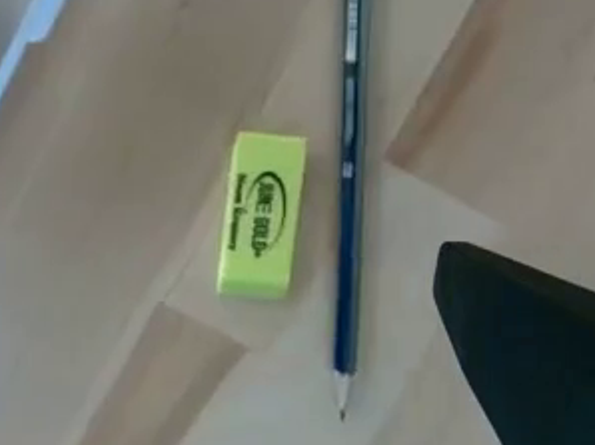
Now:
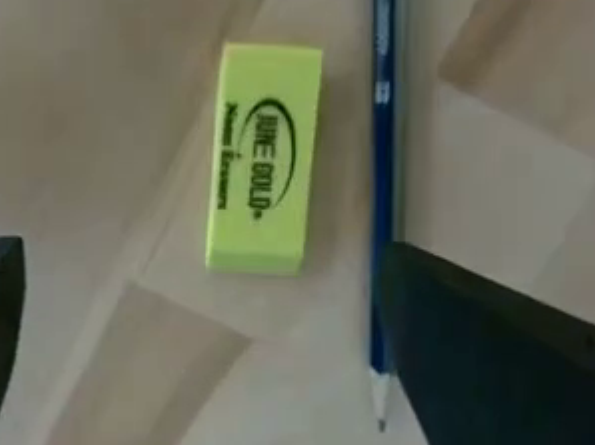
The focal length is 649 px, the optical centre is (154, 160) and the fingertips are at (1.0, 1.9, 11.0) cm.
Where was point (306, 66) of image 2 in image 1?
[295, 150]
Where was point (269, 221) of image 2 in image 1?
[265, 259]
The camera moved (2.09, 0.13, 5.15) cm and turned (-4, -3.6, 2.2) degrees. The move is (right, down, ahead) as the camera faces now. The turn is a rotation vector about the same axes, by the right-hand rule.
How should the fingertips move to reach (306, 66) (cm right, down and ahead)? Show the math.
In image 1: (295, 150)
Lens distortion: small
With the camera's turn undone = (295, 150) rotated by (4, 3.6, -2.2) degrees = (338, 98)
Parallax in x = 338 - 306 = 32 px
Pixels from centre = 338 - 154 = 184 px
Depth = (focal length * move right - pixels from centre * move ahead) / parallax = (649 * 2.09 - 184 * 5.15) / 32 = (1356.41 - 947.6) / 32 = 408.81 / 32 = 12.8 cm
Right of the camera = (x - centre x) * depth / focal length = (306 - 154) * 12.8 / 649 = 3.0 cm
Down from the camera = (y - centre y) * depth / focal length = (66 - 160) * 12.8 / 649 = -1.9 cm
Offset = (right, down, depth) - fingertips = (3.0, -1.9, 12.8) - (1.0, 1.9, 11.0) = (2.0, -3.8, 1.8) cm
Would the fingertips close on that exact spot? no
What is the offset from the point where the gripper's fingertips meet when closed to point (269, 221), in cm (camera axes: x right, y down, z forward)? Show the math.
In image 1: (265, 259)
Lens distortion: small
With the camera's turn undone = (265, 259) rotated by (4, 3.6, -2.2) degrees = (309, 209)
Parallax in x = 309 - 269 = 40 px
Pixels from centre = 309 - 154 = 155 px
Depth = (focal length * move right - pixels from centre * move ahead) / parallax = (649 * 2.09 - 155 * 5.15) / 40 = (1356.41 - 798.25) / 40 = 558.16 / 40 = 14.0 cm
Right of the camera = (x - centre x) * depth / focal length = (269 - 154) * 14.0 / 649 = 2.5 cm
Down from the camera = (y - centre y) * depth / focal length = (221 - 160) * 14.0 / 649 = 1.3 cm
Offset = (right, down, depth) - fingertips = (2.5, 1.3, 14.0) - (1.0, 1.9, 11.0) = (1.5, -0.6, 3.0) cm
Would the fingertips close on that exact spot? no
